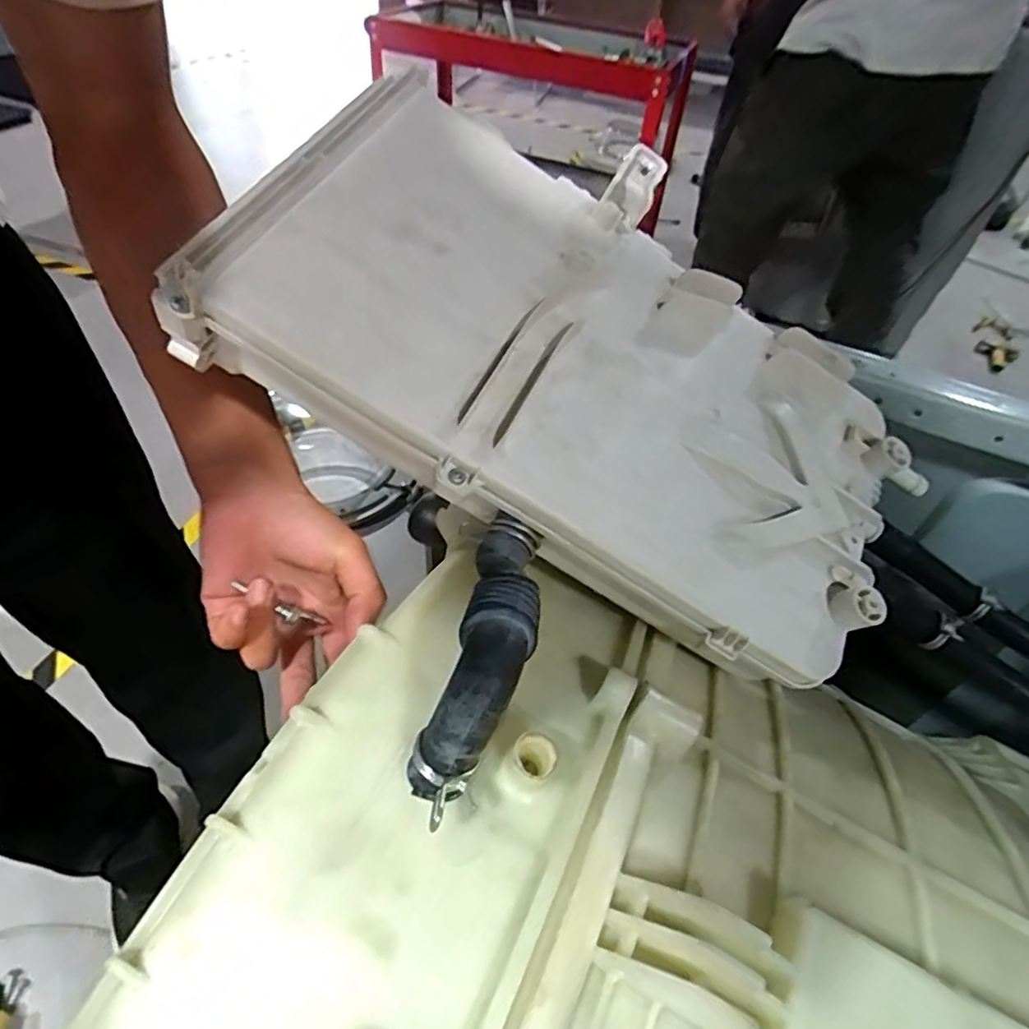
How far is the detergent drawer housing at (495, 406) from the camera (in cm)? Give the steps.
Opposite edges: (208, 225), (886, 612)
True span ≈ 35.2 cm
Span in the image = sqrt((886 - 208)^2 + (612 - 225)^2) = 781 px
Focal length ≈ 620 px
Depth = focal length * true span / span in the image = 620 * 35.2 / 781 = 27.9 cm
